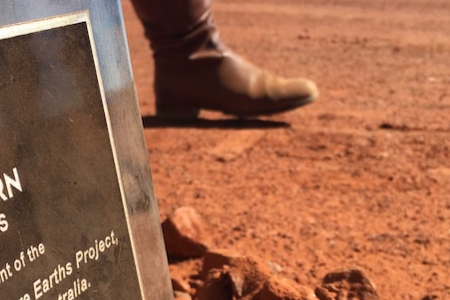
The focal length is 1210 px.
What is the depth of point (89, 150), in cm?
70.3
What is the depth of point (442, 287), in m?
1.044
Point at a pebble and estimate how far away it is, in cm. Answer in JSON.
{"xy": [186, 234], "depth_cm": 109.1}
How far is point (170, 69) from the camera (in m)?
1.538
